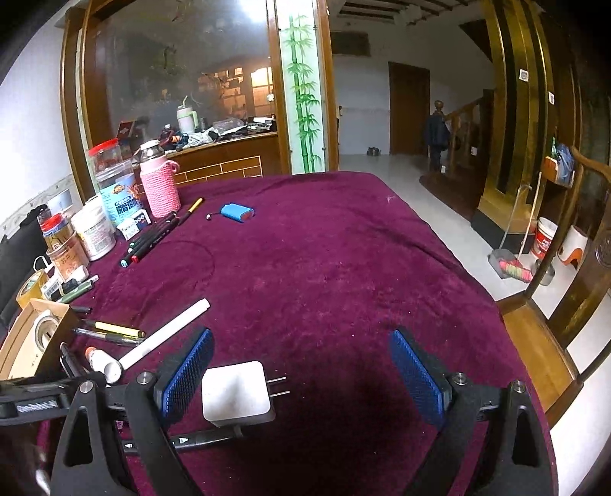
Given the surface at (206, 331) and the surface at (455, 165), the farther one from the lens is the surface at (455, 165).
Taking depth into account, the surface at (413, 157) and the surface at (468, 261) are 346 cm apart.
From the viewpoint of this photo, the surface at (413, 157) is 397 cm away.
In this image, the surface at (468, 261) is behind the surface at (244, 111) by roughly 32 cm.
